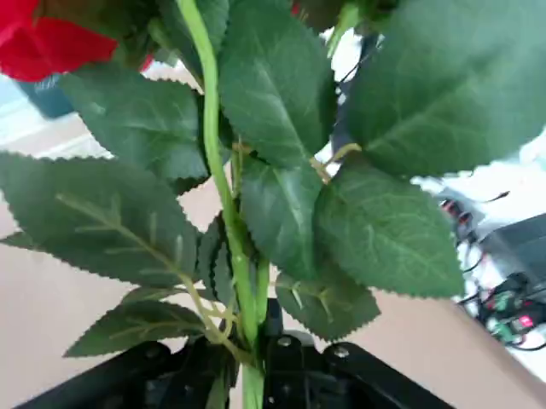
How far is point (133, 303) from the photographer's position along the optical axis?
102mm

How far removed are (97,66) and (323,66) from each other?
67 millimetres

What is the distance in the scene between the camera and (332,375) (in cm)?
10.0

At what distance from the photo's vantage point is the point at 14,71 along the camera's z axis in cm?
12.1

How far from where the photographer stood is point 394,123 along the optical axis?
0.081 m

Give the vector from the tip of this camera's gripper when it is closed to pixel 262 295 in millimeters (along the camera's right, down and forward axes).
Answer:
(4, -21, -42)

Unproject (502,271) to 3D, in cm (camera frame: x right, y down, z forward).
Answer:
(41.9, 11.5, 60.4)

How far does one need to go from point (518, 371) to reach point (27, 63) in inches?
27.39

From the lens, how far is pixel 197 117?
9.4cm

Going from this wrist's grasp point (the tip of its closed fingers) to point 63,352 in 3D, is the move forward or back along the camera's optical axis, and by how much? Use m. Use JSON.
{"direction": "forward", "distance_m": 0.393}

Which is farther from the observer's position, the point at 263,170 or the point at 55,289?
the point at 55,289

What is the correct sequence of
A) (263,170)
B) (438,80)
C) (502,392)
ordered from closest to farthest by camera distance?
(438,80), (263,170), (502,392)

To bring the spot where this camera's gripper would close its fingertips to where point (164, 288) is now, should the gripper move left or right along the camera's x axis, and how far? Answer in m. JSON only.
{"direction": "left", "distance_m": 0.024}

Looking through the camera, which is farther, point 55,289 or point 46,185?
point 55,289

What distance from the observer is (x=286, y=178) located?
3.59 inches

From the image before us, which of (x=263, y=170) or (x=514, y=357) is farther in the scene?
(x=514, y=357)

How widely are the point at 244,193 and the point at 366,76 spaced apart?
4.3cm

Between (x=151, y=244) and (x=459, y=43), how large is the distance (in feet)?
0.278

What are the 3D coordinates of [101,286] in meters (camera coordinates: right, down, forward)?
(-0.322, 0.144, 0.610)

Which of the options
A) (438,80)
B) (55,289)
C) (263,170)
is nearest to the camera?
(438,80)

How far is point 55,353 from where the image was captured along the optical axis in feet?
1.796

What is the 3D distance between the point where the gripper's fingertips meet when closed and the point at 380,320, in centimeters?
47.6

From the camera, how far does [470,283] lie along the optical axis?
0.604 m

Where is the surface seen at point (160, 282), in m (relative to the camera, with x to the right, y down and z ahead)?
(-0.032, 0.021, 0.094)

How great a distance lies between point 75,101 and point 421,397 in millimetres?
126

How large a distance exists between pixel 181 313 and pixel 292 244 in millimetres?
46

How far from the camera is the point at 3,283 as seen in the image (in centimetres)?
61.7
